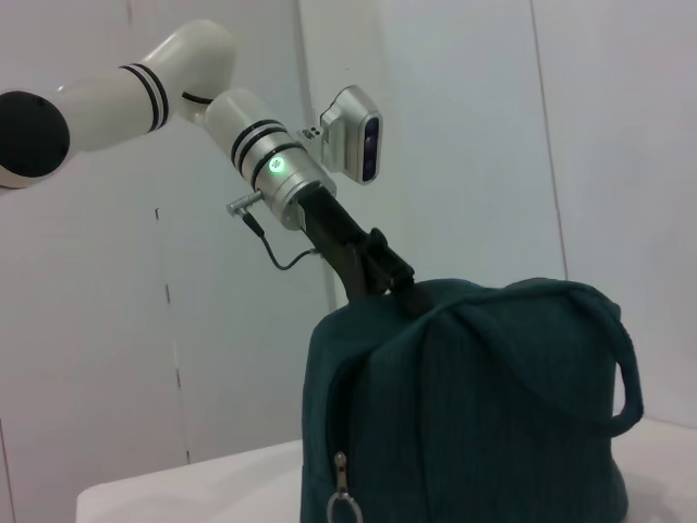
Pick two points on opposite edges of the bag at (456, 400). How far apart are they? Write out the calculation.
Actual span ≈ 19.9 cm
Edges: (303, 400), (642, 400)
Span in pixels = 642 - 303 = 339 px
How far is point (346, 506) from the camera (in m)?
0.340
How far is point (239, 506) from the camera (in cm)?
60.7
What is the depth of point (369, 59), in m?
1.117
